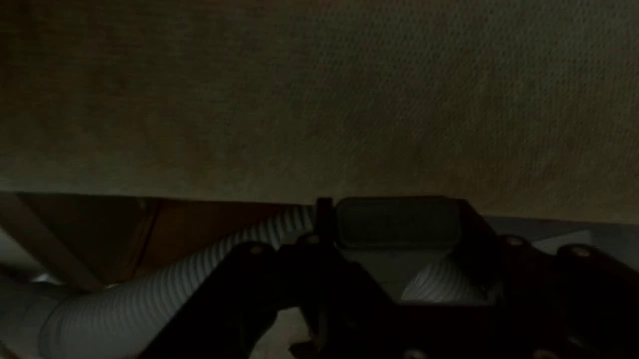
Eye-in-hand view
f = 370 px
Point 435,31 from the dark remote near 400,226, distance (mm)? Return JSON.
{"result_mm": 95}
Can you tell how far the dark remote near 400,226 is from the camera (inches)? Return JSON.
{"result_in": 6.1}
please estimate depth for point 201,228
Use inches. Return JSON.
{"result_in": 33.3}
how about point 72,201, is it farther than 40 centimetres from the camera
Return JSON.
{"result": true}
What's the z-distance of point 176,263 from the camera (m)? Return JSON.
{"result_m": 0.652}
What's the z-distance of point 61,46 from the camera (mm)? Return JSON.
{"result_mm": 178}
